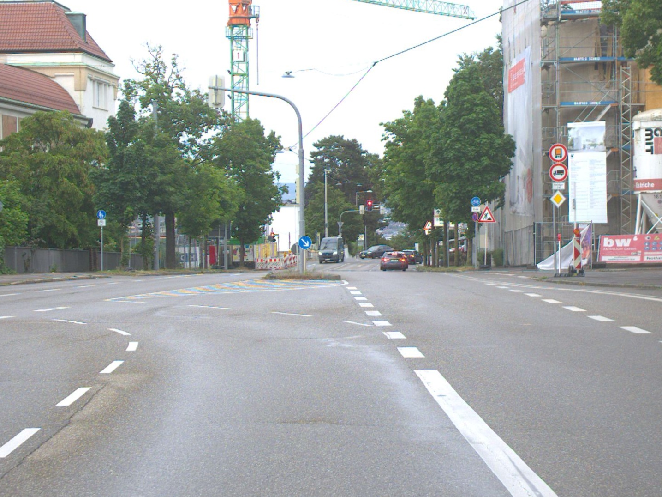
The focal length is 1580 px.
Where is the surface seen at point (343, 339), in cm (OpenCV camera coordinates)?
(16, 120, 2101)

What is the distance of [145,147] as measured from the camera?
73.1 metres

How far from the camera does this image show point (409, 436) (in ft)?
37.8

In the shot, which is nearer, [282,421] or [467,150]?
[282,421]

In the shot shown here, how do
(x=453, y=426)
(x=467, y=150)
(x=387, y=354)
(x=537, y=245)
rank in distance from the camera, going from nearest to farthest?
1. (x=453, y=426)
2. (x=387, y=354)
3. (x=467, y=150)
4. (x=537, y=245)

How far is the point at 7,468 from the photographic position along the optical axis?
10.1 meters

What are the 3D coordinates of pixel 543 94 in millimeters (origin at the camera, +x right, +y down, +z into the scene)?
(9969, -7138, 74124)

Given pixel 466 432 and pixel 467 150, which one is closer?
pixel 466 432

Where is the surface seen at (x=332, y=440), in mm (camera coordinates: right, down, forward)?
(12, 1357, 11247)

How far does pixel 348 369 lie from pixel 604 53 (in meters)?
57.9

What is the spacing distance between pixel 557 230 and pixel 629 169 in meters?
7.15

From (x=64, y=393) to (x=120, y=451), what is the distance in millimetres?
3873

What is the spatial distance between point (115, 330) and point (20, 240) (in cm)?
3993

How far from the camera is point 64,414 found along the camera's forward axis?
42.3 ft

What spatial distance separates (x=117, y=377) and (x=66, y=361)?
74.5 inches

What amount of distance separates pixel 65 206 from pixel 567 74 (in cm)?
2487

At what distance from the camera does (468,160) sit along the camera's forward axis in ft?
238

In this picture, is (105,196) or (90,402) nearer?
(90,402)

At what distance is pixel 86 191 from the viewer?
253 feet

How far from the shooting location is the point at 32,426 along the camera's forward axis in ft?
39.8

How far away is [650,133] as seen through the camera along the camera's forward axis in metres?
67.2

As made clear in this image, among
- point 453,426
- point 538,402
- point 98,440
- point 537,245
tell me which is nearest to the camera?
point 98,440

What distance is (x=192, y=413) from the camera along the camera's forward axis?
1297 cm
